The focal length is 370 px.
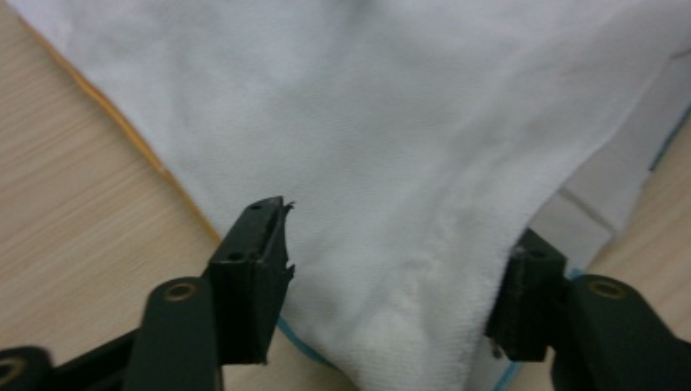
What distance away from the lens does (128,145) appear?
168 millimetres

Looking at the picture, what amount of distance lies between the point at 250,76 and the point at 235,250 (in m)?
0.120

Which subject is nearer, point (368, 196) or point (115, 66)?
point (368, 196)

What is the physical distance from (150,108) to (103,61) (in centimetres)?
4.9

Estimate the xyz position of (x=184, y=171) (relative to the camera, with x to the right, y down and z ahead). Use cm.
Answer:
(-6.6, -1.0, 14.9)

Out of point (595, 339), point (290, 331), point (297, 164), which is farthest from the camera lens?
point (297, 164)

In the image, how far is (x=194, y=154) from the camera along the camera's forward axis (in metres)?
0.153

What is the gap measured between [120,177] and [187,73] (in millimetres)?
60

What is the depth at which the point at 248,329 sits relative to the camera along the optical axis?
0.235ft

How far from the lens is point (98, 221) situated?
0.488 ft

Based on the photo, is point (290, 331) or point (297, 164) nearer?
point (290, 331)

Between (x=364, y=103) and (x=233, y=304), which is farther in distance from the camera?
(x=364, y=103)

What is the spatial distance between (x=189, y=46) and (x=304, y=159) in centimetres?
9.6

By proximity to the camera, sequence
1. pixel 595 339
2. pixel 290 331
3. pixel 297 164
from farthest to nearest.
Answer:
pixel 297 164
pixel 290 331
pixel 595 339

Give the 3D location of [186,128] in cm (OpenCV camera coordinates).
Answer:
(-7.1, -3.0, 16.2)

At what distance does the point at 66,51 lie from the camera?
19.3cm

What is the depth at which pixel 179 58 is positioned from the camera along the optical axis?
0.602 feet

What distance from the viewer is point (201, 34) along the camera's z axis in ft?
0.613

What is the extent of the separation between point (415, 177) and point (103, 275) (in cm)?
12.3

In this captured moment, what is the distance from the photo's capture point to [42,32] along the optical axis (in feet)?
0.660

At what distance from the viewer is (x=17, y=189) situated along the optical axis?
0.526ft

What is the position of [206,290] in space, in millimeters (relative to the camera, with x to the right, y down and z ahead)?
(-26, 18, 67)

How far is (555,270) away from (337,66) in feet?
0.435
